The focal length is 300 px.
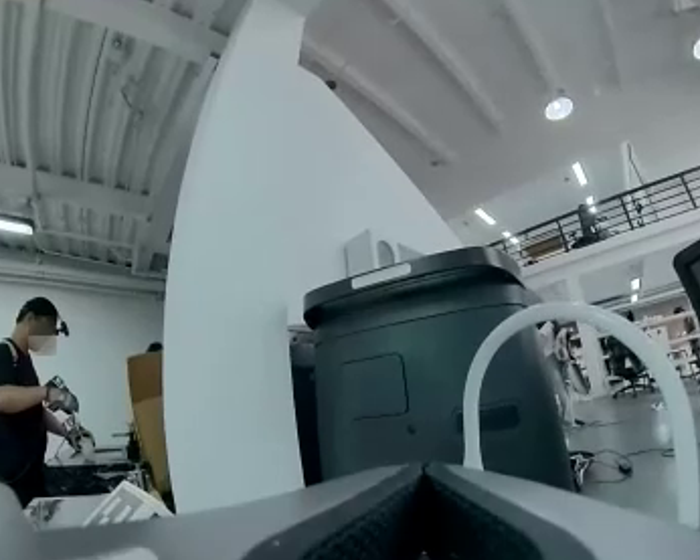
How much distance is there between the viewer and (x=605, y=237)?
4528mm

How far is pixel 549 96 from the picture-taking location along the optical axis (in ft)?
16.172

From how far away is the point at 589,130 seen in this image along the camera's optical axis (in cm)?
484.7

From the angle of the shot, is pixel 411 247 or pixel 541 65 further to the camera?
pixel 541 65

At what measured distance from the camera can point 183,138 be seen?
5.989 ft

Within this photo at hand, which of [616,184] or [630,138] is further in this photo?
[616,184]

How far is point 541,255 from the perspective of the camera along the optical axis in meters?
5.593

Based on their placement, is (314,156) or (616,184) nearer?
(314,156)

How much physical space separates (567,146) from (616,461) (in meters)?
6.420

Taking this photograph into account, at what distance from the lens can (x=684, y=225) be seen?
128.57 inches

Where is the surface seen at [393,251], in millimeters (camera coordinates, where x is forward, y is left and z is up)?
(2261, -317, 213)

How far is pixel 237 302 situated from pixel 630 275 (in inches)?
296.07

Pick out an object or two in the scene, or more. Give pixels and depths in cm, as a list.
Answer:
- white arched faucet (577, 310): 17.6 cm

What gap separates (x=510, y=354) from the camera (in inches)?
19.58

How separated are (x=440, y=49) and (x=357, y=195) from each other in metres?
3.987

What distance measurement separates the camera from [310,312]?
2.302ft

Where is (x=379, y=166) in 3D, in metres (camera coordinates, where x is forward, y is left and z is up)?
(3.043, -0.268, 1.152)

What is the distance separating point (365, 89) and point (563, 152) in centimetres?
435.9
